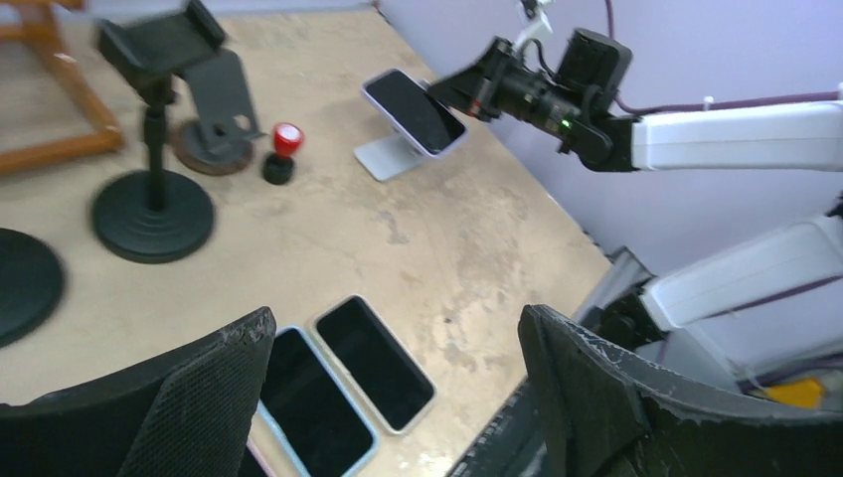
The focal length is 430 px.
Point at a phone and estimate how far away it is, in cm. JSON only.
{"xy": [323, 431], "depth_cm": 39.6}
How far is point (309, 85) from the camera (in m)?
0.67
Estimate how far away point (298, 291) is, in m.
0.47
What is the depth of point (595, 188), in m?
0.80
